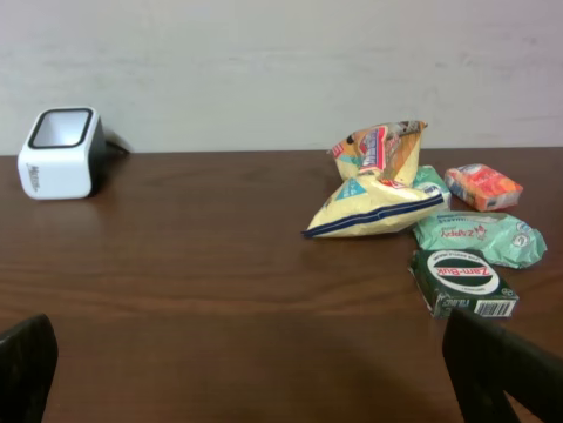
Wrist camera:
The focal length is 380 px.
the teal packet at (490, 233) side-to-side offset relative to the gripper ... 23.8 cm right
the dark green box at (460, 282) horizontal side vs hand ... right
end effector lateral offset to the yellow snack bag at (379, 152) ... 14.8 cm right
the teal packet at (490, 233) distance along gripper axis ... 25.4 cm
remaining gripper advance to the yellow snack bag at (379, 152) ... 34.0 cm
the dark green box depth along approach from the fingertips ... 18.7 cm
